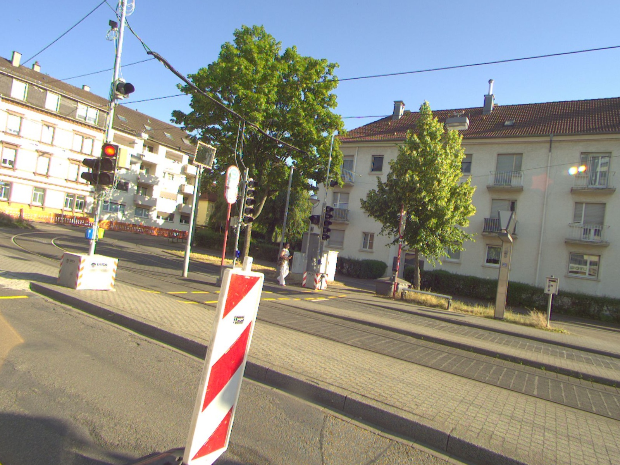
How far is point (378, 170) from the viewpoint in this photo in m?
29.3

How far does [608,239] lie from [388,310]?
651 inches

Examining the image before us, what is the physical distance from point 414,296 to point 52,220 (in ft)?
124

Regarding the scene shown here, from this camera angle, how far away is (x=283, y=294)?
12746 millimetres

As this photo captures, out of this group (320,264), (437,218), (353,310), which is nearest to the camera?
(353,310)

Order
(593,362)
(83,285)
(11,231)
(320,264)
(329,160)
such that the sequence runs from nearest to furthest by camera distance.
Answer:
(83,285) < (593,362) < (320,264) < (329,160) < (11,231)

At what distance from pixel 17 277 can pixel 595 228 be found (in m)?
26.0

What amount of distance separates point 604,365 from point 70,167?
168 feet

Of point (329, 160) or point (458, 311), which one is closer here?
point (458, 311)

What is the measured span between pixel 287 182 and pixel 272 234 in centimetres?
2109

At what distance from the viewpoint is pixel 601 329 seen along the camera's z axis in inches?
614

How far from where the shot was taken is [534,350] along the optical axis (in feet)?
28.6

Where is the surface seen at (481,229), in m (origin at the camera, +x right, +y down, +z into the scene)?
(11.31, -0.15, 24.53)

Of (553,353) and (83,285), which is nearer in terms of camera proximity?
(83,285)

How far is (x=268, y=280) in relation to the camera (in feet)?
52.8

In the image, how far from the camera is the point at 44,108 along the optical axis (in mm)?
42774

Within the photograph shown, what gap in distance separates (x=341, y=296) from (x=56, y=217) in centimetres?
3607

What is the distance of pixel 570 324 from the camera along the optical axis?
616 inches

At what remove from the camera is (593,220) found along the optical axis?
21395 millimetres

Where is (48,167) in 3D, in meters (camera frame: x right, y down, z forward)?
(-28.50, -6.83, 43.64)

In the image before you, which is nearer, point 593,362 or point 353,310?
point 593,362

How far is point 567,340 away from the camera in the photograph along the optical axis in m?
10.1

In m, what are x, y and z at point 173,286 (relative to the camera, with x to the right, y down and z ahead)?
(-3.75, 1.45, 10.70)
